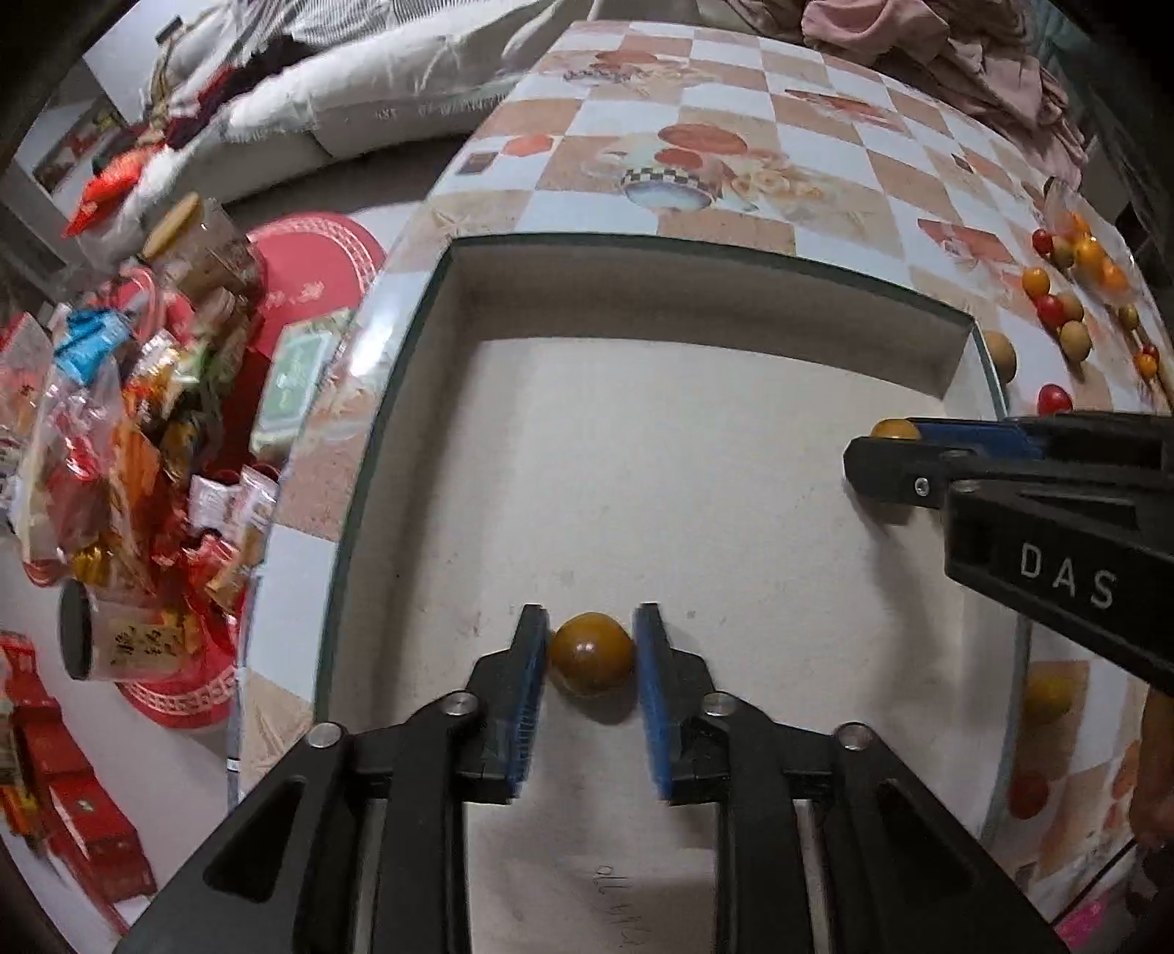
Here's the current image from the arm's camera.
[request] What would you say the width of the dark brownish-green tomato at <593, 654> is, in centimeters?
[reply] Close to 2.1 cm.
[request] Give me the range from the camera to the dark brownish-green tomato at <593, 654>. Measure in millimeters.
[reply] About 109 mm from the camera.
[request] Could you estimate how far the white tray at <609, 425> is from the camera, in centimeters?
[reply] Somewhere near 15.1 cm.
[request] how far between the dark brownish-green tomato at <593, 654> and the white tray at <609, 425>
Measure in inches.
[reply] Looks like 3.0 in.
